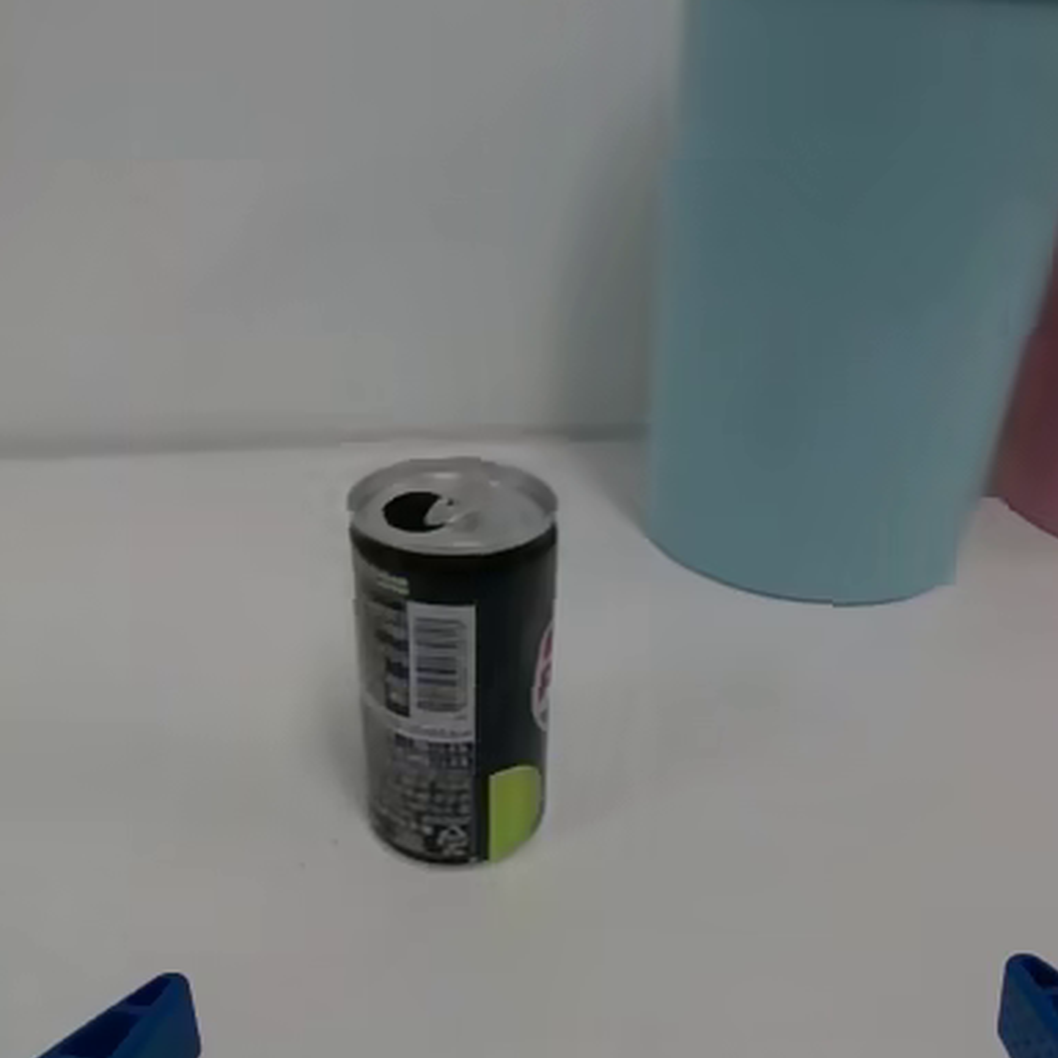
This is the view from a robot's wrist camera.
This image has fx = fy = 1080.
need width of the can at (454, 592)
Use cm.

Side to side, the width of the can at (454, 592) is about 4.9 cm.

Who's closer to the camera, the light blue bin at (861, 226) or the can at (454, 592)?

For the light blue bin at (861, 226) versus the can at (454, 592), closer to the camera is the can.

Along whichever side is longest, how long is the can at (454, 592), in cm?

In the real world, the longest dimension of the can at (454, 592) is about 11.1 cm.

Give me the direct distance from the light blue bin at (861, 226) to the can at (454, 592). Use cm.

Straight-line distance, the light blue bin at (861, 226) to the can at (454, 592): 20.8 cm.

